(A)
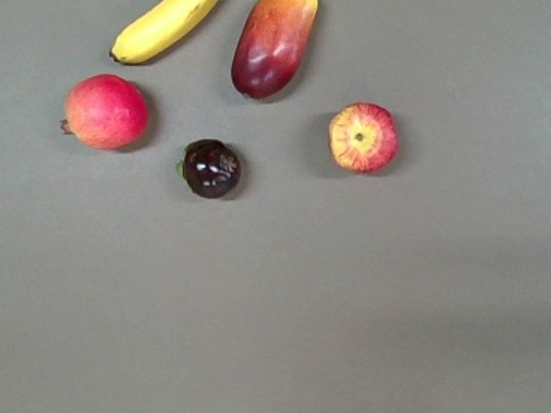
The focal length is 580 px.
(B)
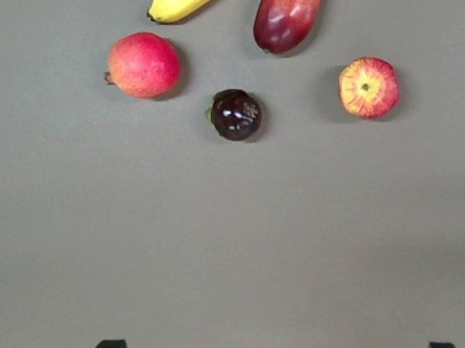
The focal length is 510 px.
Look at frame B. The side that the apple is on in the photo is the right.
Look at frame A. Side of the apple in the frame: right.
